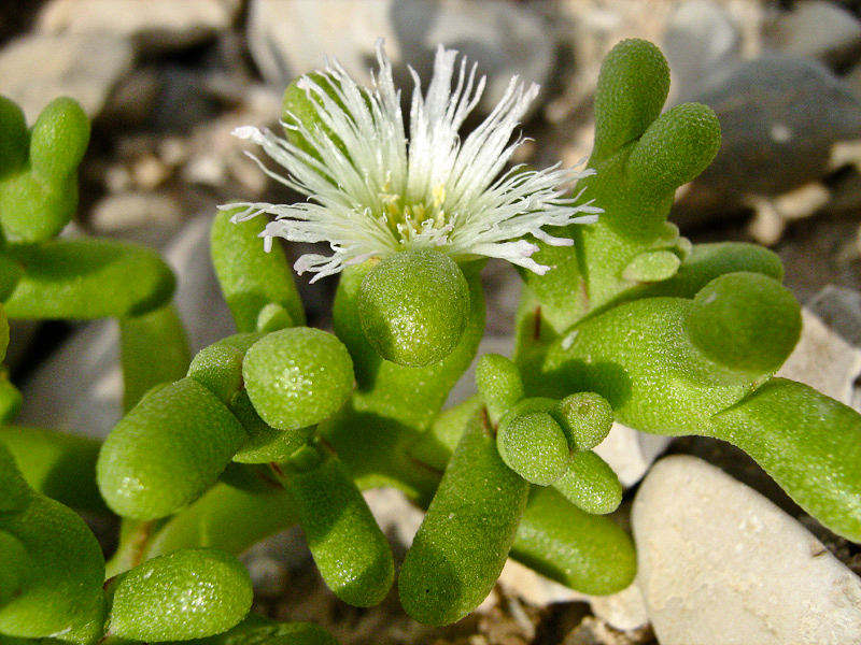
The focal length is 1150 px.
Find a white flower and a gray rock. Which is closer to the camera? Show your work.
White flower: pixel (413, 173), depth ≈ 7.3 cm
Gray rock: pixel (96, 347), depth ≈ 10.3 cm
Comparison: 7.3 < 10.3
Closer to the camera: white flower
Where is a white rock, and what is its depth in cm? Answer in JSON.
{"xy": [631, 452], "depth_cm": 8.0}
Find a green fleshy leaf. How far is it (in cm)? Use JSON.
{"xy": [340, 528], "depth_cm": 6.5}
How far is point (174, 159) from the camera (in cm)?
12.4
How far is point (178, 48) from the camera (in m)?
0.133
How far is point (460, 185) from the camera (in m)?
0.072
